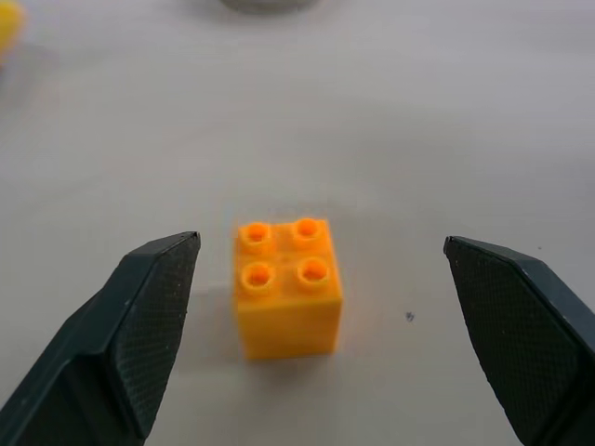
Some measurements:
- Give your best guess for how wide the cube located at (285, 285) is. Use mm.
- Width-wise, the cube located at (285, 285) comes in at 33 millimeters.
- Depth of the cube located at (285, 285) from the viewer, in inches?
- Seen from the camera, the cube located at (285, 285) lies at a depth of 4.5 inches.
